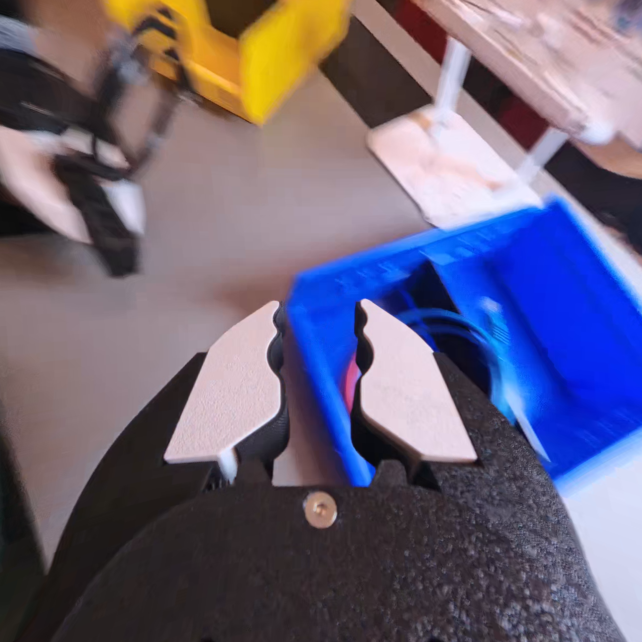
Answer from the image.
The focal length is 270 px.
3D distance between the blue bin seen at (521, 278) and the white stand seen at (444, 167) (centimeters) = 19.2
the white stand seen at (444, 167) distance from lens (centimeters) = 38.8
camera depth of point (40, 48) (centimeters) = 40.7
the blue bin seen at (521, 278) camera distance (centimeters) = 32.7
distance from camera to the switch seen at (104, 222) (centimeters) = 20.3
